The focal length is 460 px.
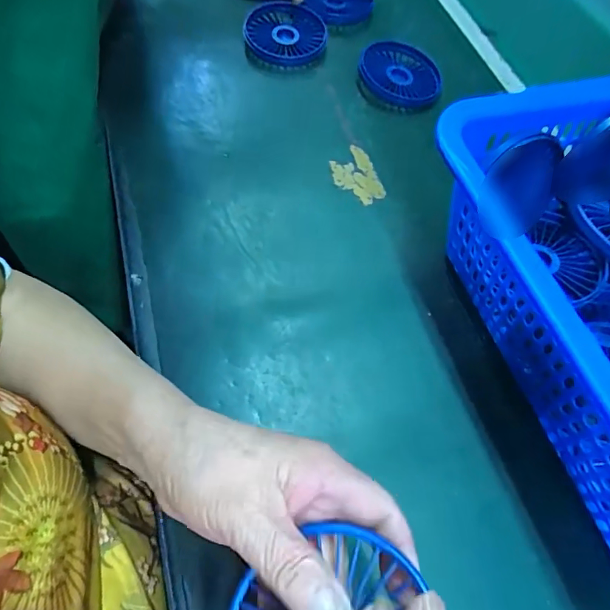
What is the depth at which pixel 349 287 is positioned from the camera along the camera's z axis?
0.36 m

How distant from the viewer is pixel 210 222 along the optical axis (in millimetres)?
384

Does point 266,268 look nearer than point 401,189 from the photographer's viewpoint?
Yes

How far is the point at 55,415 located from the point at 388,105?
41.3 centimetres

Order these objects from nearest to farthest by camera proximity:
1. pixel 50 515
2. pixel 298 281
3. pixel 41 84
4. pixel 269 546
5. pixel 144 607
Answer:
pixel 269 546 < pixel 50 515 < pixel 144 607 < pixel 298 281 < pixel 41 84

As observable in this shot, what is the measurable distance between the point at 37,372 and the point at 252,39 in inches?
16.19

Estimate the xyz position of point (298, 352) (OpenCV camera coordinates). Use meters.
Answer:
(-0.005, 0.034, 0.332)

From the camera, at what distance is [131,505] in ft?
1.04

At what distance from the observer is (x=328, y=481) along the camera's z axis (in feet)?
0.66

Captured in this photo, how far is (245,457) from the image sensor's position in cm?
19.8

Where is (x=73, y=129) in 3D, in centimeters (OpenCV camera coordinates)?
(-22.7, -17.2, 45.3)

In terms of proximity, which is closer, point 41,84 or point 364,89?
point 41,84

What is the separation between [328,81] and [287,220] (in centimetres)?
20.4

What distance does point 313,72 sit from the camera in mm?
495

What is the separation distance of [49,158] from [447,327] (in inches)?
16.62

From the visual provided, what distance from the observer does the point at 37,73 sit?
0.40 m

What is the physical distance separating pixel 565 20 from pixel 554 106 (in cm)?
118.3

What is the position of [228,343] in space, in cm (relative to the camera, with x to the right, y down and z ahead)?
(-5.4, 2.7, 32.9)

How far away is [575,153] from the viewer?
0.36 m

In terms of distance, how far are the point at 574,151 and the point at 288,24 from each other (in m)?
0.34

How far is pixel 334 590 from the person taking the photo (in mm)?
178

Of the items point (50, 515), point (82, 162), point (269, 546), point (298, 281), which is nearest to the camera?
point (269, 546)

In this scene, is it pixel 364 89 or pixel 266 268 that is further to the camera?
pixel 364 89
